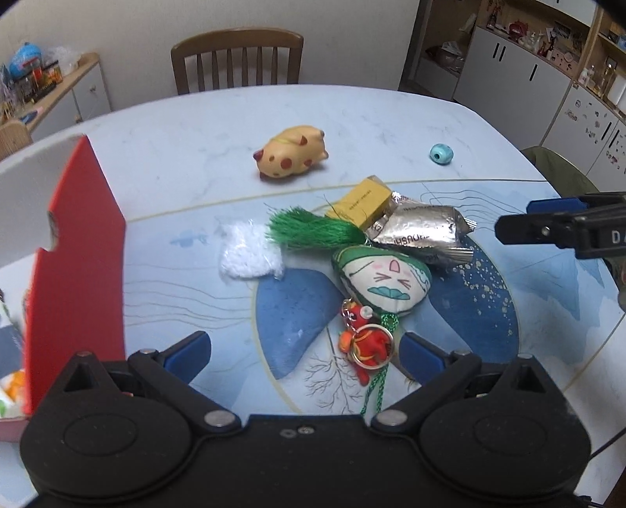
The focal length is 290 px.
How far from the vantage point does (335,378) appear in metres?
0.188

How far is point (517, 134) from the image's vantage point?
5.093 ft

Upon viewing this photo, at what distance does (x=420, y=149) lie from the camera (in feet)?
1.205

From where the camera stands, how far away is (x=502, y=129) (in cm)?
168.1

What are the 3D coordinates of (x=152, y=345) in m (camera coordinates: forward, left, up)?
(0.187, 0.114, -0.058)

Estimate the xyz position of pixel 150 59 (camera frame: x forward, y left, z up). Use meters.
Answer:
(0.740, 0.566, 0.753)

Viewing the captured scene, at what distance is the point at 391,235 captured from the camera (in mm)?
231

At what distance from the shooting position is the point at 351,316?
188mm

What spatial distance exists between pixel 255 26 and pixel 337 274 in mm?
1046

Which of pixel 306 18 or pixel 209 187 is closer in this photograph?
pixel 209 187

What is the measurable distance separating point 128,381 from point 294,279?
162mm

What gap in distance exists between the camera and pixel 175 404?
62 millimetres

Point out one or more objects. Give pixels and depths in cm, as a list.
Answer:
- red box (74, 274): 13.3 cm
- silver foil packet (423, 235): 22.4 cm
- yellow box (360, 201): 24.3 cm
- white fluffy tuft (250, 254): 22.2 cm
- green tassel (313, 233): 22.3 cm
- green-and-white plush charm (385, 279): 18.7 cm

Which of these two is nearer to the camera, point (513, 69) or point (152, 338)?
point (152, 338)

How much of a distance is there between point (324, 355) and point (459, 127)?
1.586ft

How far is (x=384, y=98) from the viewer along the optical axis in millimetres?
461

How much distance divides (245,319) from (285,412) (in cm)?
7.3

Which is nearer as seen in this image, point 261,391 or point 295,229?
point 261,391
